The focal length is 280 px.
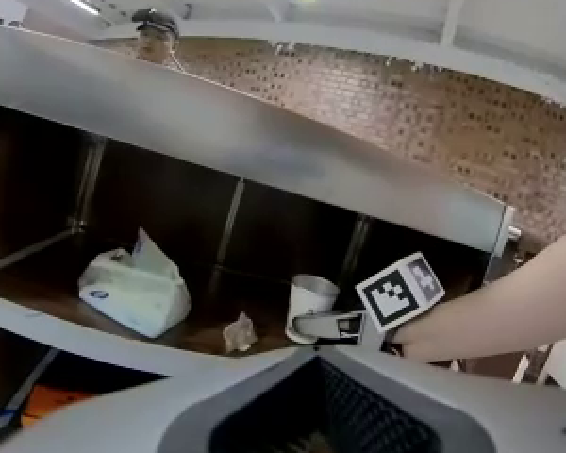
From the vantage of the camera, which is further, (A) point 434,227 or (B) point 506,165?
(B) point 506,165

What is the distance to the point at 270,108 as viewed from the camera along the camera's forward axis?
0.256m

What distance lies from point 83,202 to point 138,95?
49.6 centimetres

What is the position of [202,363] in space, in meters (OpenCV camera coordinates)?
(-0.097, 0.164, 0.321)

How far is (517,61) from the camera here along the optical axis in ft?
5.486

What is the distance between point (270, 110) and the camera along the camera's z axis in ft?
0.842

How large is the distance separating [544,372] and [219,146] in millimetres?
2818

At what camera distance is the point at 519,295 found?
0.750ft

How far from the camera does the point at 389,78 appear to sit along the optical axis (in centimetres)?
204.8

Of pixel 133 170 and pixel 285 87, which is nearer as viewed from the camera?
pixel 133 170

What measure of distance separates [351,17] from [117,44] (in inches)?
112.64

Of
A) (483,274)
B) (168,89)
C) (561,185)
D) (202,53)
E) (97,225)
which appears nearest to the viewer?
(168,89)

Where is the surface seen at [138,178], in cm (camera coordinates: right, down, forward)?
(-33.3, -10.8, 61.5)

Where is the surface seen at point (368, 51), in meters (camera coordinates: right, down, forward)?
(0.710, -1.461, 2.074)

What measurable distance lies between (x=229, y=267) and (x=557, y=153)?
8.200ft

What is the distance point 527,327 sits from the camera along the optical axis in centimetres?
22.0

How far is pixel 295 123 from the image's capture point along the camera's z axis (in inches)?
10.43

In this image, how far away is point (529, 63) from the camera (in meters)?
1.636

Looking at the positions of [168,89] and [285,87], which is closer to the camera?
[168,89]

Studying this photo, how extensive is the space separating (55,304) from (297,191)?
336mm

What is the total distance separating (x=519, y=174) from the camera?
1.730 meters

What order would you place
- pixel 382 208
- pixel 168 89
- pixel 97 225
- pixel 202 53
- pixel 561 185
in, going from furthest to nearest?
1. pixel 202 53
2. pixel 561 185
3. pixel 97 225
4. pixel 382 208
5. pixel 168 89

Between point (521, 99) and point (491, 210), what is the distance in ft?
7.475
